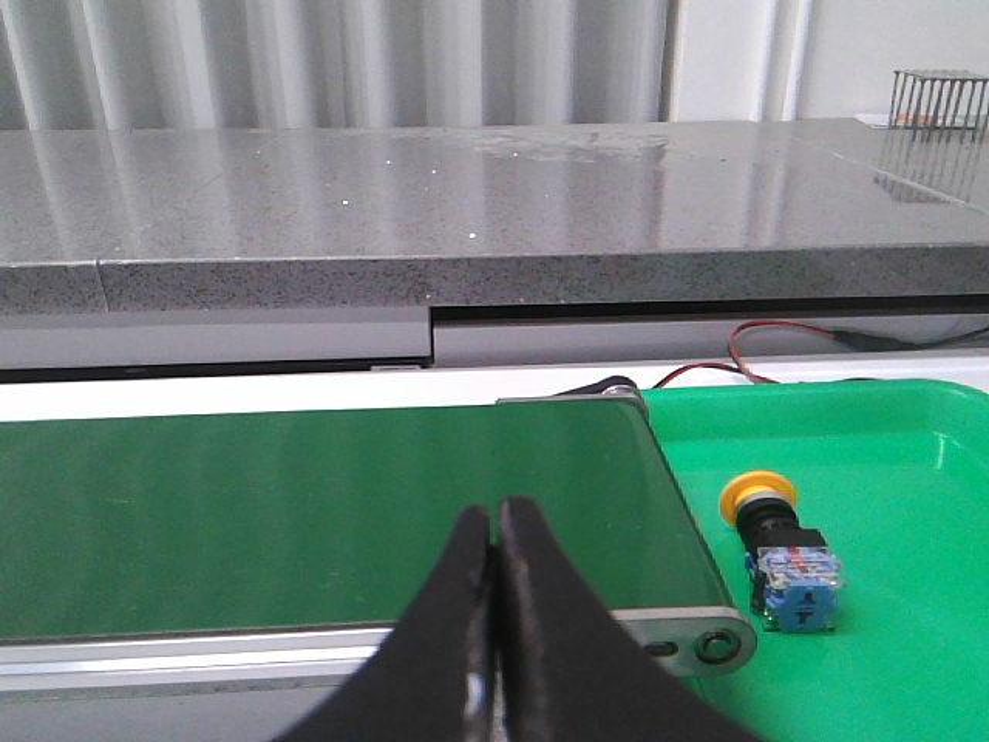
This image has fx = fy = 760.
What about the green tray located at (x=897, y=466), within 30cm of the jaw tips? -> no
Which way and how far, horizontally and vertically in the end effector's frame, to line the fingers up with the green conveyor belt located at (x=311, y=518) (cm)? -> 7.8cm to the left, then 10.3cm down
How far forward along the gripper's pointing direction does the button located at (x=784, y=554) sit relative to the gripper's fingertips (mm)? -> 193mm
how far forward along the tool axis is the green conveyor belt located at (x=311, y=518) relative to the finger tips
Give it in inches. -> 6.7in
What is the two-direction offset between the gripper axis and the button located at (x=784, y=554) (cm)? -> 12.7cm to the right, then 13.4cm down
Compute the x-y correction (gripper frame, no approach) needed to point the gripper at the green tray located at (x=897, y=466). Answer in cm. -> 23.7cm to the right, then 15.2cm down
